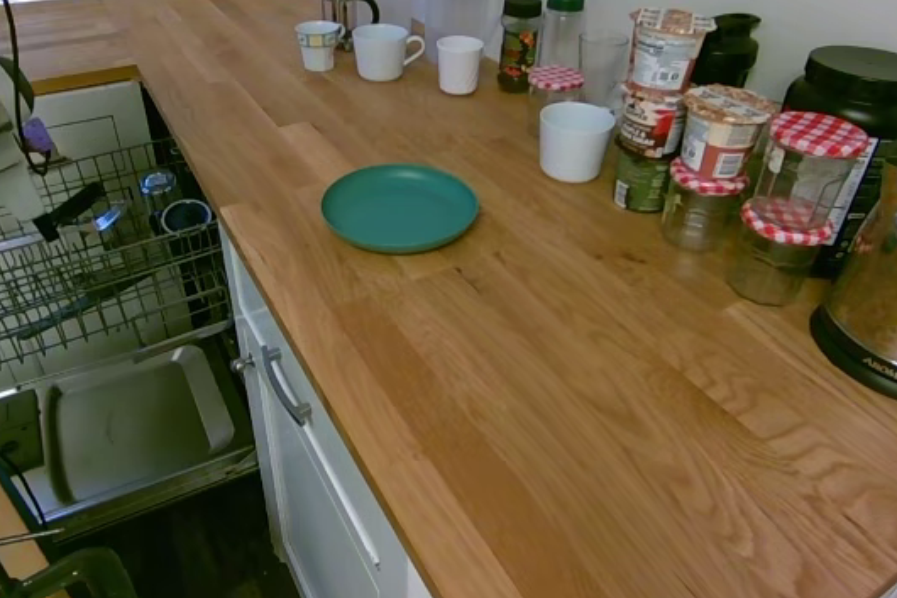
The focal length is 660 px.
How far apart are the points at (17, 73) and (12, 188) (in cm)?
16.0
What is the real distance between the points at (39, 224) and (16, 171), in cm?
15.7
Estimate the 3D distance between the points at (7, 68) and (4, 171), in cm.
14.9
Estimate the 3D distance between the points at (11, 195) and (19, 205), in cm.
1.8
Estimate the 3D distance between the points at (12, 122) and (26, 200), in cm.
12.7
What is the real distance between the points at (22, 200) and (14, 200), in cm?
1.0
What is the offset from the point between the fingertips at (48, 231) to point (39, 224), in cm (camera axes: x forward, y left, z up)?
-2.8, -0.2, 1.1
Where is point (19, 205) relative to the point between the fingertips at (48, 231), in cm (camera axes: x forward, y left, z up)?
-14.7, -4.0, 3.7
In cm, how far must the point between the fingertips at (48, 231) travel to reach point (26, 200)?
15.9
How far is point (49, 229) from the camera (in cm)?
101.8
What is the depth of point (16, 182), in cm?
86.8
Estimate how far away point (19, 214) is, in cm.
88.6
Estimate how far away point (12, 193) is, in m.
0.870
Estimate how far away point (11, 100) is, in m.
0.785
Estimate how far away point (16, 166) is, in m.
0.869
